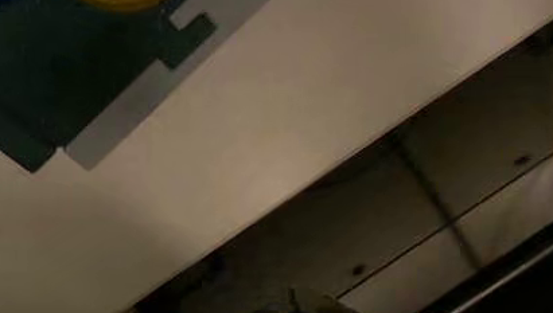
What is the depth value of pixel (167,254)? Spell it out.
Two hundred eighty-four millimetres

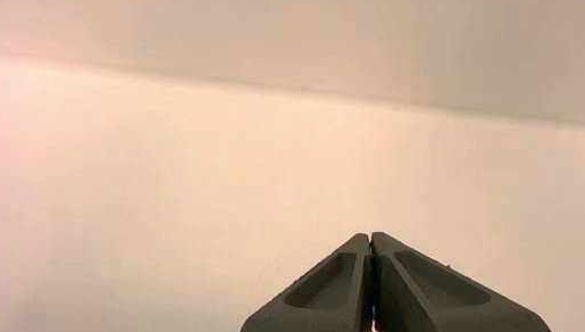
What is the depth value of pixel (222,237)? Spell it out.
Four hundred thirty-seven millimetres

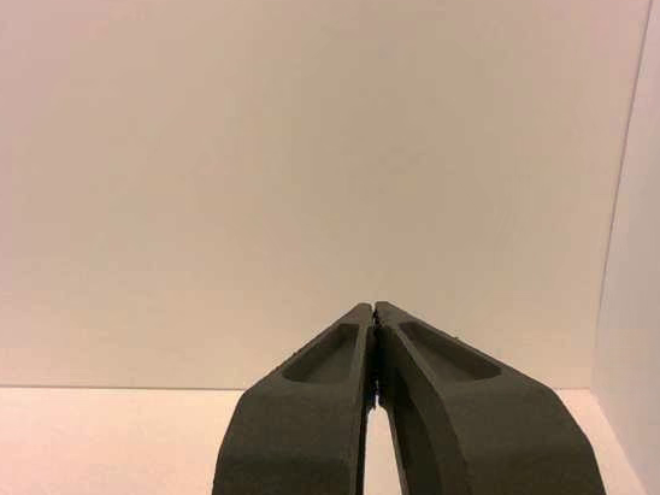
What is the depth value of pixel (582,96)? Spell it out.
Three hundred ninety-five millimetres

